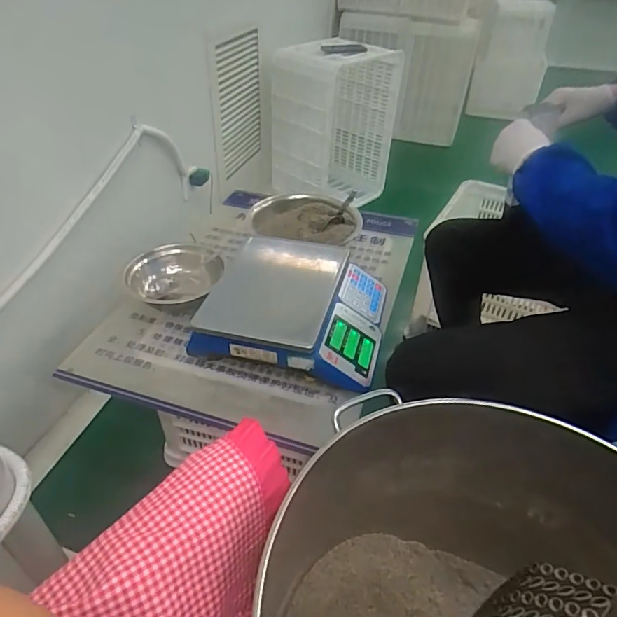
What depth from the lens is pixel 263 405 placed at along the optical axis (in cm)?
80.5

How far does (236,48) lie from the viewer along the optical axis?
5.539ft

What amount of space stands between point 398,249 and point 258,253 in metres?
0.387

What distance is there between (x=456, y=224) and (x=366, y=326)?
0.352 meters

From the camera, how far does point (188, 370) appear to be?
86.8 centimetres

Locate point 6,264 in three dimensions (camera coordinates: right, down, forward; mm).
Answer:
(-533, -78, 816)

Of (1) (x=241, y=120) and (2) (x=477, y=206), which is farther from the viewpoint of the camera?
(1) (x=241, y=120)

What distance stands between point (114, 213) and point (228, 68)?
2.796 ft

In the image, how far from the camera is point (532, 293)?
3.260ft

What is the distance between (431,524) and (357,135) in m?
1.906

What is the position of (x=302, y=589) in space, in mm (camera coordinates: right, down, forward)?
(-9, 435, 721)

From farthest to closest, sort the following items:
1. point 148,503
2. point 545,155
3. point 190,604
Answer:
point 545,155 > point 148,503 > point 190,604

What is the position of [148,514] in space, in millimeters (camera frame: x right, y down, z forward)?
(-171, 220, 493)

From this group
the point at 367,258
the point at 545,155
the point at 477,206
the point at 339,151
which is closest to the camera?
the point at 545,155

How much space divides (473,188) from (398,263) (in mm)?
574

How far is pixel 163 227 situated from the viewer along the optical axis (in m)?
1.361

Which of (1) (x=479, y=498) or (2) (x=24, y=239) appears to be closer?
(1) (x=479, y=498)

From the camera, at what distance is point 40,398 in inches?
43.05

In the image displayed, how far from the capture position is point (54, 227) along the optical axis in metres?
0.963

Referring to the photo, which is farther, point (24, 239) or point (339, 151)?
point (339, 151)

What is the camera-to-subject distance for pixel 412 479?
0.735m

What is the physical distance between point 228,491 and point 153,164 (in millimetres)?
1043

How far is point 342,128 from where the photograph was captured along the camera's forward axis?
233.0cm
